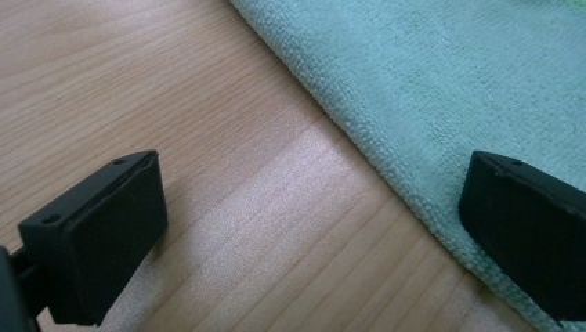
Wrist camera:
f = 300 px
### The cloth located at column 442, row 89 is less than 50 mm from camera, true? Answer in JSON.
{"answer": false}

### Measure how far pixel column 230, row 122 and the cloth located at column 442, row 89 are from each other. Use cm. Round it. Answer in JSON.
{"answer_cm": 8}

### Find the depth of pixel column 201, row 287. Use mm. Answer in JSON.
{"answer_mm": 86}

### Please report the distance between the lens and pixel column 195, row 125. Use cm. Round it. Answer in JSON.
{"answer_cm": 11}

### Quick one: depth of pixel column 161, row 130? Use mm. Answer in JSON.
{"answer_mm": 106}

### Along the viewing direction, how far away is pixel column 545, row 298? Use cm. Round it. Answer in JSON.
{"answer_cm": 6}

